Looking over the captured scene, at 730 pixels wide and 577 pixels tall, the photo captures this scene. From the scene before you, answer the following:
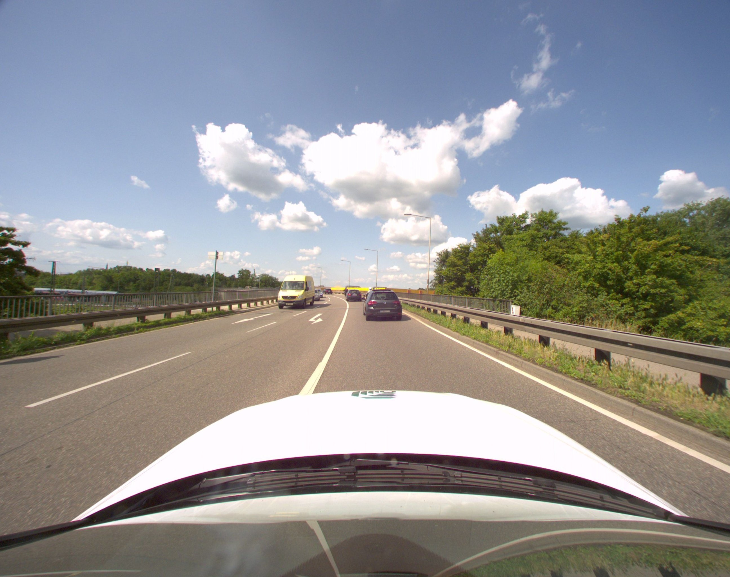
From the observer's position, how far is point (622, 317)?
446 inches

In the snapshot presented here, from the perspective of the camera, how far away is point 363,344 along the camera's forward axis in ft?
24.4

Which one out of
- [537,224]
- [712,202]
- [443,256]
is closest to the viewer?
[537,224]

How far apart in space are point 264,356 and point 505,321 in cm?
580

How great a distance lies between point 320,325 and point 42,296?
973 centimetres

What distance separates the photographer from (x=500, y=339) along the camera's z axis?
22.5 feet

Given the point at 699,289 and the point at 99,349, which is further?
the point at 699,289

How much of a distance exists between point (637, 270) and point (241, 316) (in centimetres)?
1861

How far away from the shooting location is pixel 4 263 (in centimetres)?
1017

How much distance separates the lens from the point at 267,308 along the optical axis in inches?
820

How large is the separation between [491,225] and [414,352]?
81.7 ft

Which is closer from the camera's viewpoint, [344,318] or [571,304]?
[571,304]

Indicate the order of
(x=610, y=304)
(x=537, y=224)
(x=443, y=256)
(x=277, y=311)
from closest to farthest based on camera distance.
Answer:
(x=610, y=304), (x=277, y=311), (x=537, y=224), (x=443, y=256)

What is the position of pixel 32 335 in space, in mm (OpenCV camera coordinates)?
(-8694, 1229, 7031)

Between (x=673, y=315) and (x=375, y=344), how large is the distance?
443 inches

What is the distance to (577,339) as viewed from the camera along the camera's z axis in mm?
4584

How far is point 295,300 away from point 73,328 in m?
12.9

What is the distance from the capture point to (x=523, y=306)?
11.9 meters

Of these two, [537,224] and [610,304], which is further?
[537,224]

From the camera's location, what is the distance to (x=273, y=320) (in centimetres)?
1335

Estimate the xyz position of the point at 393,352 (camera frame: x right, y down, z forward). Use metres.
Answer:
(0.56, 1.54, 6.51)

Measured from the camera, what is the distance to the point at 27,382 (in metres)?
4.52

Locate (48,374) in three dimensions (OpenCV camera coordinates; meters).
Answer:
(-5.81, 1.57, 4.93)
